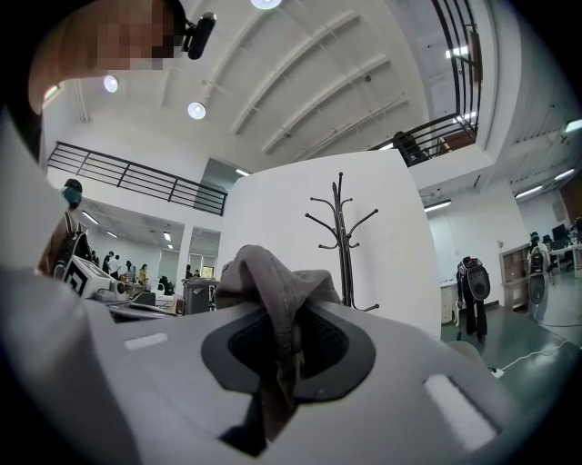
The spot at pixel (260, 108) has a depth from the camera of 3.85 m.
The depth at the spot at pixel (384, 176) is 0.86 m.
The segment joining the spot at pixel (260, 108) and the spot at pixel (304, 192) has a length of 4.78 m.
The camera sees the spot at pixel (325, 182) at a depth of 1.26 m.
